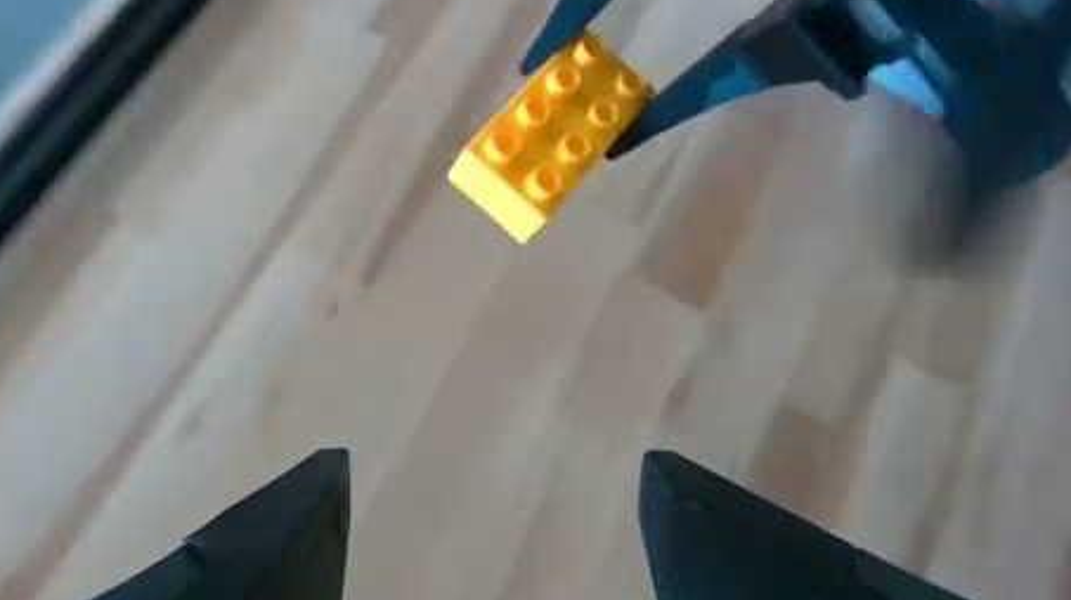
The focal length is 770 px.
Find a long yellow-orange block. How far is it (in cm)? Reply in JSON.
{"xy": [535, 150], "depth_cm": 21.4}
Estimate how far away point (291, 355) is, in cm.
31.6
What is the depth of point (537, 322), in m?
0.33
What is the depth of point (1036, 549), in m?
0.33
